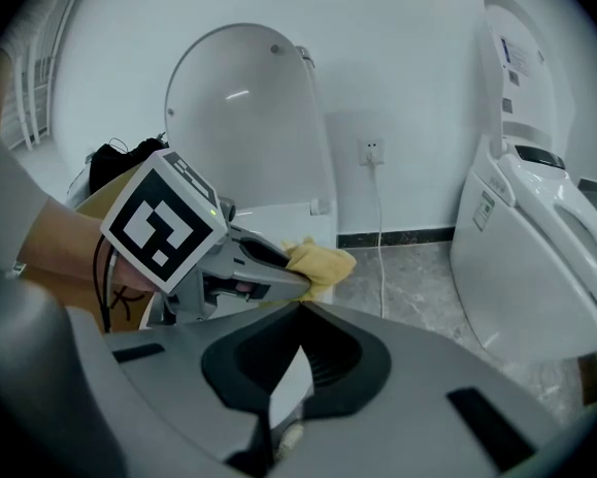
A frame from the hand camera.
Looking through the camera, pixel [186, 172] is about 0.09 m away.
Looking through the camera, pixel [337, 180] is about 0.53 m away.
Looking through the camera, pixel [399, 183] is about 0.48 m away.
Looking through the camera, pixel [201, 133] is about 0.26 m away.
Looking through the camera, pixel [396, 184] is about 0.49 m away.
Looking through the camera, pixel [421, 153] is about 0.39 m away.
